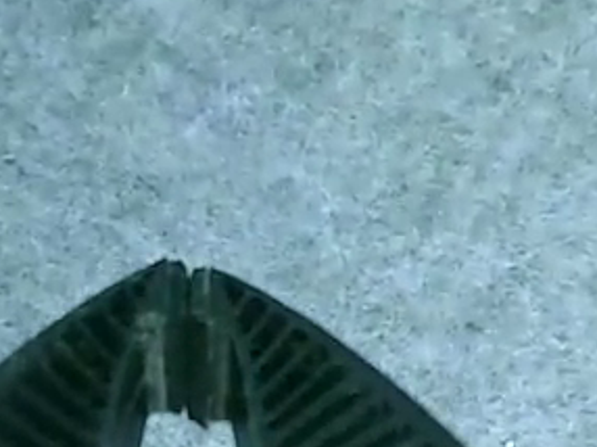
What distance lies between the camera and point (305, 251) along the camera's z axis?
0.649 feet

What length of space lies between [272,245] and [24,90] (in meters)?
0.059

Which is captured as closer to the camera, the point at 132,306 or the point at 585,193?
the point at 132,306

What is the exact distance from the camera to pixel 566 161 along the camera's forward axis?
19.5cm

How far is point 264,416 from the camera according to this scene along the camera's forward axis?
10.2 centimetres

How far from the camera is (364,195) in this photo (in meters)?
0.194

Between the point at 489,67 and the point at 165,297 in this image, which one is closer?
the point at 165,297

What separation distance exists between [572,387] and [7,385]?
149 mm

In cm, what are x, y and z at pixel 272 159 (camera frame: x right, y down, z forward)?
(-0.5, -1.3, 18.9)

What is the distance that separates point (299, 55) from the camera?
0.593ft

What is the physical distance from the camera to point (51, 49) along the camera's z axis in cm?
17.6

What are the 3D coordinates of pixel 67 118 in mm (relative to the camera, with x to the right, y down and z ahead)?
(-45, -21, 182)

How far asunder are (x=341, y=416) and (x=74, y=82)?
0.337 feet

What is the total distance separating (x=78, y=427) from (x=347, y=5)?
0.105m

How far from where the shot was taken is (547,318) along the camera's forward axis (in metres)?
0.210

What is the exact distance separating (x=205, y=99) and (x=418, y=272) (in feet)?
0.193

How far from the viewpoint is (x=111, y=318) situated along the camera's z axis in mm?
117

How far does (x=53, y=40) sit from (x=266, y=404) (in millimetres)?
100

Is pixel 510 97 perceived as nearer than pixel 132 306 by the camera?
No

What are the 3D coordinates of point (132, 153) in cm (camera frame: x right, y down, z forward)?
(-3.3, -1.4, 18.6)

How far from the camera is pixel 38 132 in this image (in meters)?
0.183
